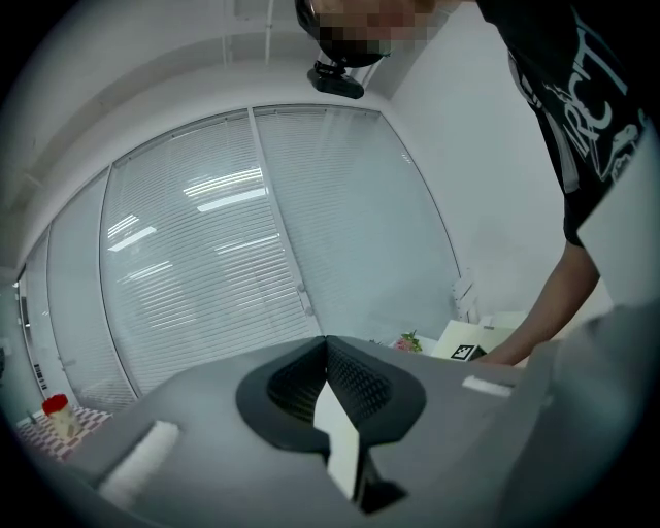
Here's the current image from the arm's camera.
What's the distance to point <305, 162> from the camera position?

75.9 centimetres

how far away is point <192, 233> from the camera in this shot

54.4 centimetres

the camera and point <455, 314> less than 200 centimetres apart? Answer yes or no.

Yes

